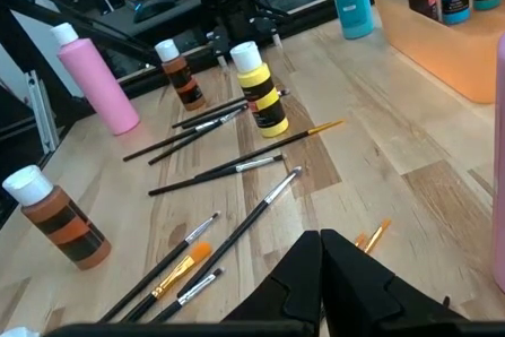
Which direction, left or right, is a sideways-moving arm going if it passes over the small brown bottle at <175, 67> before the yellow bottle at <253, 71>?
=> Right
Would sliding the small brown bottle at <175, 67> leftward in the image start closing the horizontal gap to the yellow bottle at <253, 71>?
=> No
